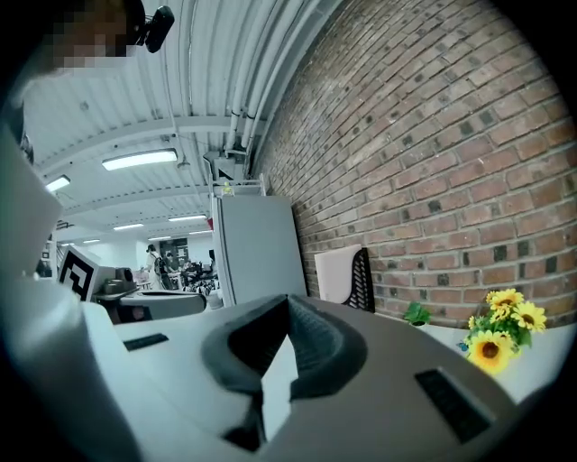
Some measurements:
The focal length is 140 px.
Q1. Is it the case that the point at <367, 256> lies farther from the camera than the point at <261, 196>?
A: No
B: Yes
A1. A: No

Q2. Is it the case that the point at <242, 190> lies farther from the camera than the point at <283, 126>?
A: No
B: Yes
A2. B: Yes

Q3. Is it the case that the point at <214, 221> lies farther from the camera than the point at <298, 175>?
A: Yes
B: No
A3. B: No

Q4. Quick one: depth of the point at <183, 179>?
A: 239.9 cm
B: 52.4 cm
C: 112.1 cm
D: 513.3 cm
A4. A: 239.9 cm

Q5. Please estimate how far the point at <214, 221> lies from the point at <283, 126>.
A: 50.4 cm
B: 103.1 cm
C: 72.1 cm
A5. B: 103.1 cm

